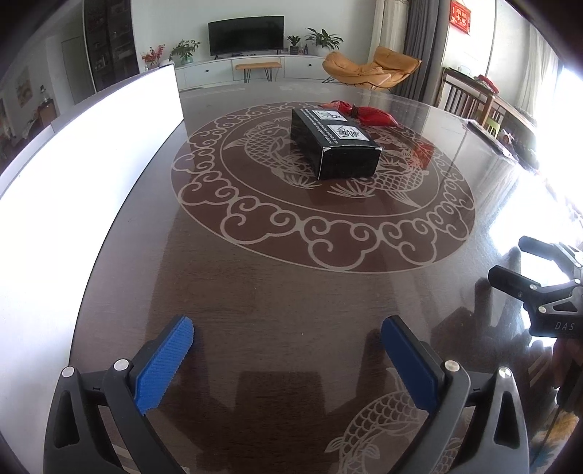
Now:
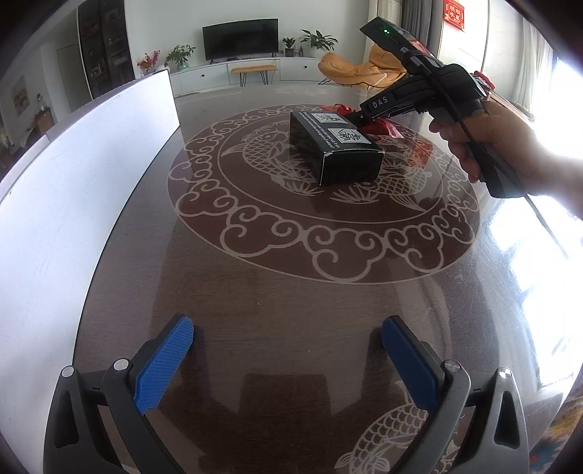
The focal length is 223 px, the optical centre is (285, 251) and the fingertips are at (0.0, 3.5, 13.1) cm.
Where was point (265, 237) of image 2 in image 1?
[263, 226]
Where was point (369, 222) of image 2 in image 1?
[365, 215]
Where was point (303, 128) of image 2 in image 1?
[304, 124]
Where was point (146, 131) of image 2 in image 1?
[150, 124]
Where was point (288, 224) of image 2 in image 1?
[286, 214]
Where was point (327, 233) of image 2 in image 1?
[323, 224]
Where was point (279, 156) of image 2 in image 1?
[279, 151]
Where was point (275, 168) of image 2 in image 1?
[276, 162]
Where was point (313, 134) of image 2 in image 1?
[313, 130]
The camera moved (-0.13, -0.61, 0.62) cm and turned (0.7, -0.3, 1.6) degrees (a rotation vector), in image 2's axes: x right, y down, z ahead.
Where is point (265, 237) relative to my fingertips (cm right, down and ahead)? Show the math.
In image 1: (263, 226)
Lens distortion: small
Corrected for the turn = (263, 226) rotated by (-0.7, 0.3, -1.6) degrees = (264, 229)
Disparity in y = 229 - 237 = -8 px, too small to triangulate
Estimated depth: about 15.0 cm
Right of the camera = (x - centre x) * depth / focal length = (265 - 285) * 15.0 / 223 = -1.3 cm
Down from the camera = (y - centre y) * depth / focal length = (237 - 251) * 15.0 / 223 = -0.9 cm
Offset = (right, down, depth) - fingertips = (-1.3, -0.9, 15.0) - (0.0, 3.5, 13.1) = (-1.3, -4.4, 1.9) cm
Between the fingers? no
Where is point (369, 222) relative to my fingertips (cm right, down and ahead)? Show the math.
In image 1: (365, 215)
Lens distortion: small
Corrected for the turn = (365, 215) rotated by (-0.7, 0.3, -1.6) degrees = (365, 215)
Disparity in y = 215 - 222 = -7 px, too small to triangulate
Estimated depth: about 15.9 cm
Right of the camera: about 6.3 cm
Down from the camera: about -2.2 cm
Offset = (right, down, depth) - fingertips = (6.3, -2.2, 15.9) - (0.0, 3.5, 13.1) = (6.3, -5.7, 2.8) cm
Between the fingers? no
